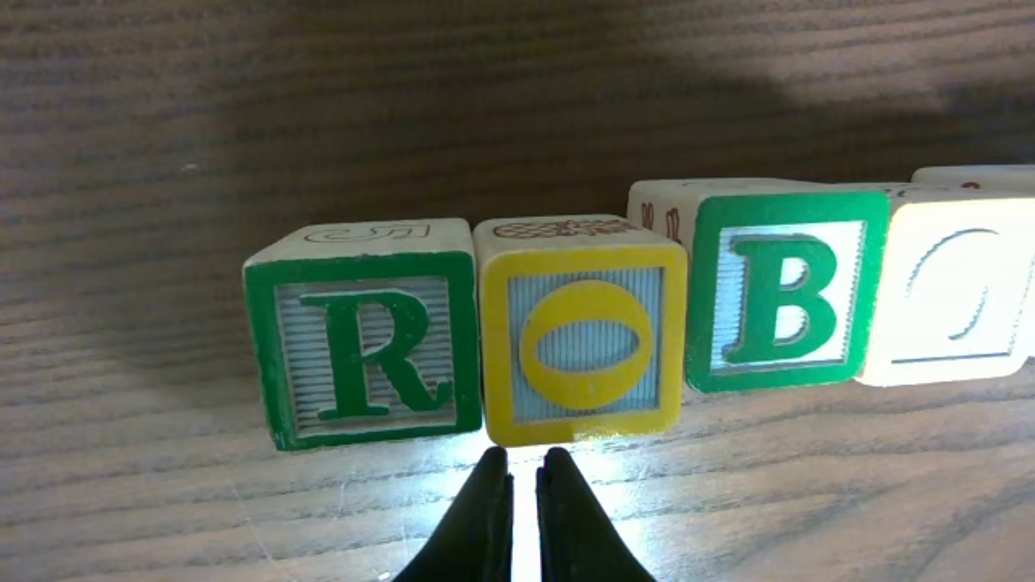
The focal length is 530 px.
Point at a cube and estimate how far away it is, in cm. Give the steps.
Position in the image: (358, 288)
Endpoints: (254, 343), (476, 319)
Size in the image = sqrt((476 - 254)**2 + (343 - 319)**2) = 223 px
Physical size ~ 2.9 cm
Distance = focal length * physical size / size in the image = 530 * 2.9 / 223 = 6.9 cm
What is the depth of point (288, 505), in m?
0.110
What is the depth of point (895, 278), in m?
0.080
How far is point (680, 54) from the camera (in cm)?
9.5
